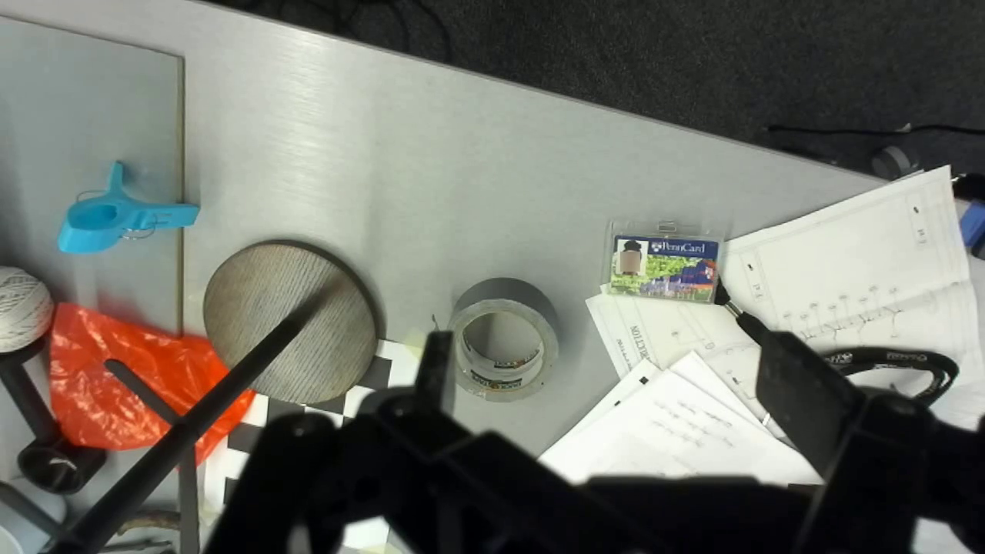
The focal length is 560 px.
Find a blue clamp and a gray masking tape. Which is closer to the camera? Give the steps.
Blue clamp: pixel (108, 216), depth ≈ 45.6 cm
Gray masking tape: pixel (497, 379), depth ≈ 53.1 cm
Comparison: 45.6 < 53.1
Closer to the camera: blue clamp
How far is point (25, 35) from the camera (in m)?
0.478
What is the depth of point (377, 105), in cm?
47.7
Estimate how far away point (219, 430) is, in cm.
60.6
